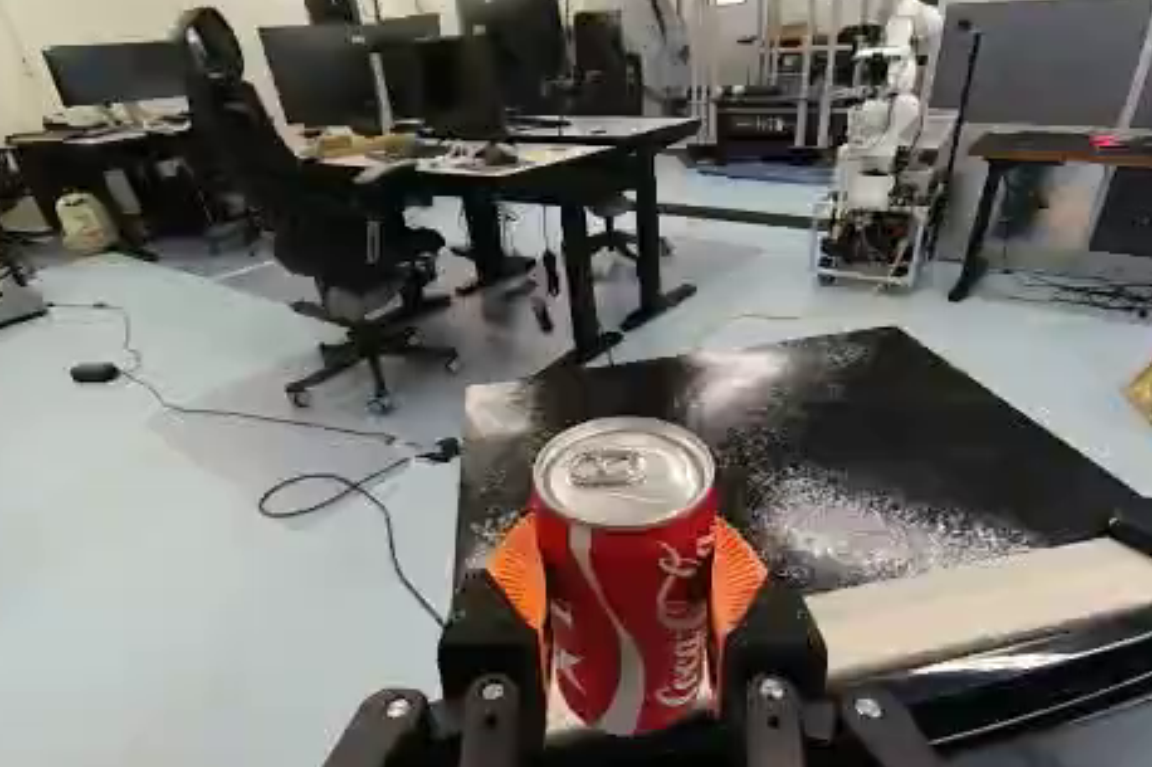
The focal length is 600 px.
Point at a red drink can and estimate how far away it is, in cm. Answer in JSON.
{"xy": [627, 582], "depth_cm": 17.7}
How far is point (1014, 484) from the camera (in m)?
0.430
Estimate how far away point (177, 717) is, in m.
1.165
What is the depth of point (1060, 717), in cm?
30.9
